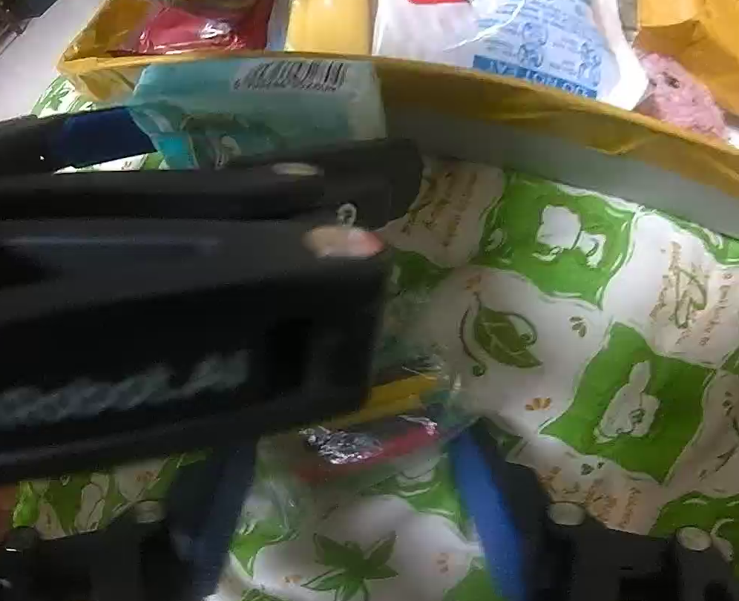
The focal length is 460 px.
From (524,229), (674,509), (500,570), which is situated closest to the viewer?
(500,570)

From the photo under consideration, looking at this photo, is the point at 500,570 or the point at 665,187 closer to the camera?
the point at 500,570

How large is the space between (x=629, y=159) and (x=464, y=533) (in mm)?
109

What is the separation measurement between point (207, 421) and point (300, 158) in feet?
0.162

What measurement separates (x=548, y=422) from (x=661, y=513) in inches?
1.70

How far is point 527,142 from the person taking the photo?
121 millimetres

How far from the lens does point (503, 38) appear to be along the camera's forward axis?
10.6 cm

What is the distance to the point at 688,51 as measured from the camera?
0.102m

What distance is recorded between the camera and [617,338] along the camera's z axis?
0.115 meters

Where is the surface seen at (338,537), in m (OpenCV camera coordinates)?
(-0.008, 0.063, 0.109)

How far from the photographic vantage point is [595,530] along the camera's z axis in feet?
0.230

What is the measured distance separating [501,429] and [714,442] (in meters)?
0.064

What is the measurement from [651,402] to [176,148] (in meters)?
0.165

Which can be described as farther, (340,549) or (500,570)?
(340,549)

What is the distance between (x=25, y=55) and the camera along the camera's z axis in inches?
56.27

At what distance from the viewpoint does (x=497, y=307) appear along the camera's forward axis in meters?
0.128

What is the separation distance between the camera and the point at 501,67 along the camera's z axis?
0.363ft

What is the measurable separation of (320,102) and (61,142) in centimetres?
7.7

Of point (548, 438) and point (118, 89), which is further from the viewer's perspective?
point (118, 89)

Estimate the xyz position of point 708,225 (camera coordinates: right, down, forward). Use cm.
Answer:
(11.2, -2.5, 11.8)

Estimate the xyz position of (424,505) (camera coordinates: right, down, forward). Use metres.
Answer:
(0.014, 0.052, 0.107)

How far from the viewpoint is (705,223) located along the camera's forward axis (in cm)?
11.8

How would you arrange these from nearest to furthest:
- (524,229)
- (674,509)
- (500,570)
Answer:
(500,570) < (674,509) < (524,229)
